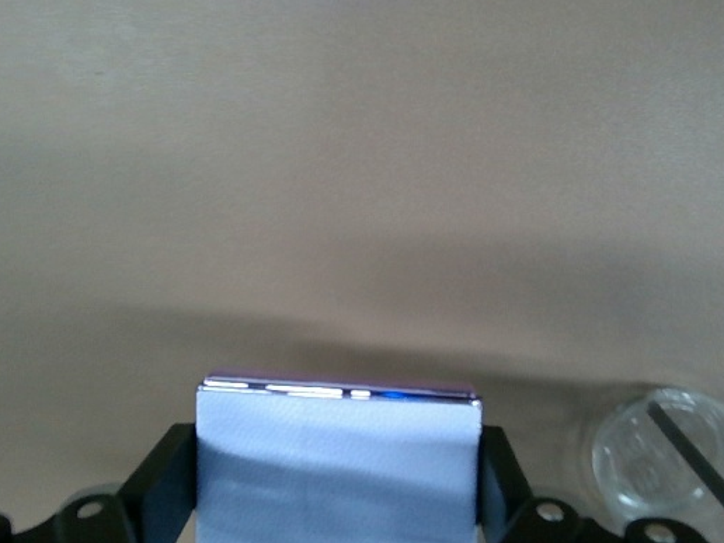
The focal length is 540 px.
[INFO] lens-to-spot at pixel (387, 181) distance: 206 mm
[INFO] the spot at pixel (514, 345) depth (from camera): 219 mm
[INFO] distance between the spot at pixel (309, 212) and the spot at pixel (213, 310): 55 mm
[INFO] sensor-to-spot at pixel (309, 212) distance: 209 mm
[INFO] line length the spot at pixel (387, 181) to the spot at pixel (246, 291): 70 mm
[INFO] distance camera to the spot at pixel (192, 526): 237 mm
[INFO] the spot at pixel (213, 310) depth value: 218 mm
